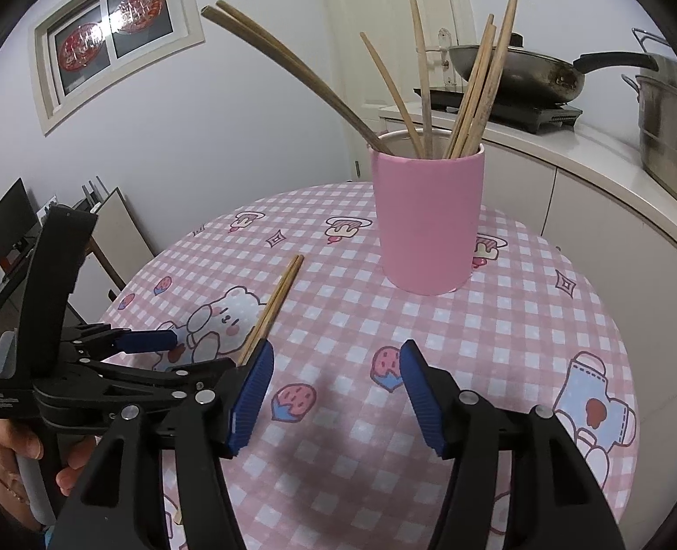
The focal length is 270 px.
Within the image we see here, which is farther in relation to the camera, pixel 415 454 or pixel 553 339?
pixel 553 339

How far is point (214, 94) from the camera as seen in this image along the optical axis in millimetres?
1102

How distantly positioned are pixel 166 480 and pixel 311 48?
179.0 centimetres

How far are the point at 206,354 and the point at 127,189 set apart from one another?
1497 mm

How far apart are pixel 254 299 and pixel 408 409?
0.161 metres

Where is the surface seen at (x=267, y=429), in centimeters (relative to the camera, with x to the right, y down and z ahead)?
(-4.4, 9.7, 14.7)

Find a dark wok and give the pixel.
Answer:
[517,74]

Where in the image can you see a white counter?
(570, 153)

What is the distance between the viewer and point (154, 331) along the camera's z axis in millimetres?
191

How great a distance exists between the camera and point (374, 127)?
4.339 feet

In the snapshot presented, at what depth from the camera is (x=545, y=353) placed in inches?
5.63

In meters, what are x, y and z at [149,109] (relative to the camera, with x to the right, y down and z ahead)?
(-0.977, -0.862, 0.960)

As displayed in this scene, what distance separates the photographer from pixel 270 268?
0.266m

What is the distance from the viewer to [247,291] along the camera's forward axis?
9.69 inches

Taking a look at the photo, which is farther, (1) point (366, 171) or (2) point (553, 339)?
(1) point (366, 171)

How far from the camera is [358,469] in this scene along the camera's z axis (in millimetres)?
121

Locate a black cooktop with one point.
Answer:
(543, 111)

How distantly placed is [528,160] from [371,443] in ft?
1.275

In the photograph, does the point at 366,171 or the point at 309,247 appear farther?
the point at 366,171

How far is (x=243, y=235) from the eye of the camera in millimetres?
327
